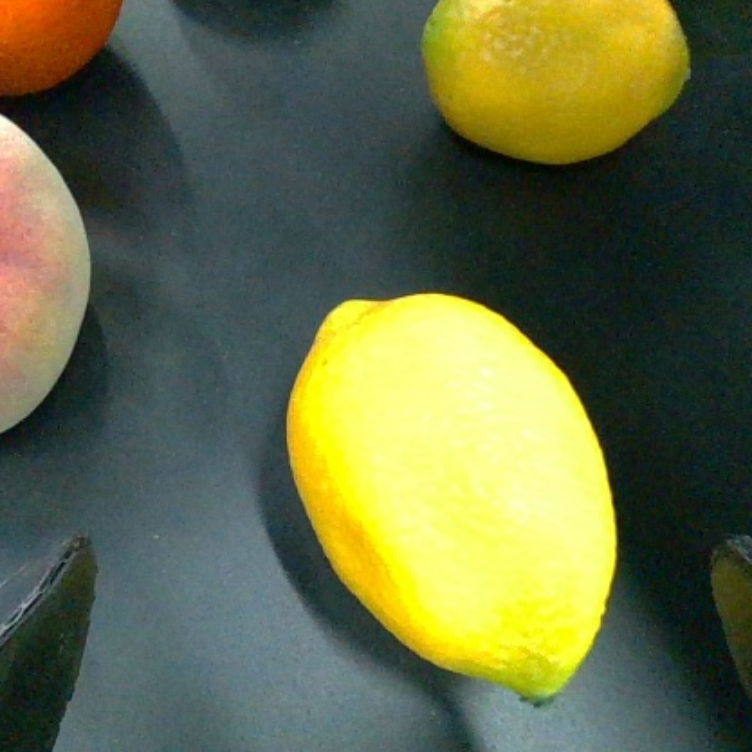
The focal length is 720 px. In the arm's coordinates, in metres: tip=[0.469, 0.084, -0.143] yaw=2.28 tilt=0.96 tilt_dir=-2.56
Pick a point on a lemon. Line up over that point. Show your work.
Lemon: pixel (449, 471)
Going straight down, the gripper lands at: (306, 628)
Error right in the picture ≈ 0.018 m
Error up in the picture ≈ 0.023 m
Picture right, in the arm's axes = (cos(yaw), sin(yaw)) = (cos(2.28), sin(2.28)) = (-0.651, 0.759)
Picture up, in the arm's axes = (-sin(yaw), cos(yaw)) = (-0.759, -0.651)
Move = error right * picture right + error up * picture up = 0.018 * (-0.651, 0.759) + 0.023 * (-0.759, -0.651) = (-0.029, -0.001) m
Goal = tip + move = (0.469, 0.084) + (-0.029, -0.001) = (0.440, 0.083) m
Length of the move = sqrt((-0.029)^2 + (-0.001)^2) = 0.029 m
Lined up to begin with (within 0.02 m)? 0.029 >= 0.02, so no
